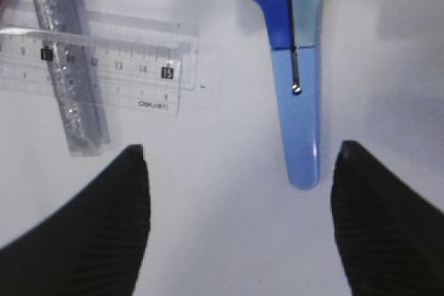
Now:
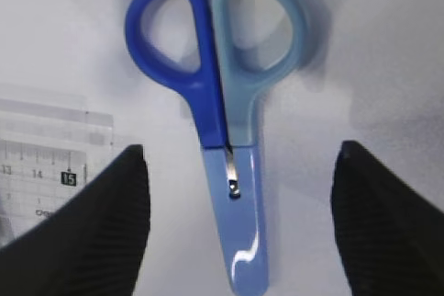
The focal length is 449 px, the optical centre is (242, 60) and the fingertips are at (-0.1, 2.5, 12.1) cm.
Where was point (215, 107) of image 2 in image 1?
[284, 14]
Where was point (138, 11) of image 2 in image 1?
out of view
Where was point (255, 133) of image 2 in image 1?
[316, 36]
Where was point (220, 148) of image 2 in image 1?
[287, 49]
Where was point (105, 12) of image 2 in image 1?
out of view
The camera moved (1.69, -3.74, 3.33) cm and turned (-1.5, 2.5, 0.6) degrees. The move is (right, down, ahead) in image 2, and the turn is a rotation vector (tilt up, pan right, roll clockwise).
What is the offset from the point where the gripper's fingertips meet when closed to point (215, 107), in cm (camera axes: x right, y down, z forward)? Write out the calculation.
Same point in image 1: (284, 14)
Lens distortion: small
With the camera's turn undone = (284, 14) rotated by (1.5, -2.5, -0.6) degrees = (264, 2)
Shift in y = 2 - 107 = -105 px
Pixels from centre = 2 - 60 = -58 px
Depth = (focal length * move down - pixels from centre * move ahead) / shift = (449 * (-3.74) - (-58) * 3.33) / (-105) = (-1679.26 - (-193.14)) / (-105) = -1486.12 / (-105) = 14.2 cm
Right of the camera = (x - centre x) * depth / focal length = (215 - 242) * 14.2 / 449 = -0.9 cm
Down from the camera = (y - centre y) * depth / focal length = (107 - 60) * 14.2 / 449 = 1.5 cm
Offset = (right, down, depth) - fingertips = (-0.9, 1.5, 14.2) - (-0.1, 2.5, 12.1) = (-0.8, -1.0, 2.1) cm
If I closed now, would that point be between the fingertips? no
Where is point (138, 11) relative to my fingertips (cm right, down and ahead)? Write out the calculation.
Same point in image 1: out of view, so can't triangulate
Depth by eye ≈ 13.2 cm
Right of the camera = (x - centre x) * depth / focal length = (138 - 242) * 13.2 / 449 = -3.1 cm
Down from the camera = (y - centre y) * depth / focal length = (11 - 60) * 13.2 / 449 = -1.4 cm
Offset = (right, down, depth) - fingertips = (-3.1, -1.4, 13.2) - (-0.1, 2.5, 12.1) = (-3.0, -3.9, 1.1) cm
If I closed now, would that point be between the fingertips? no
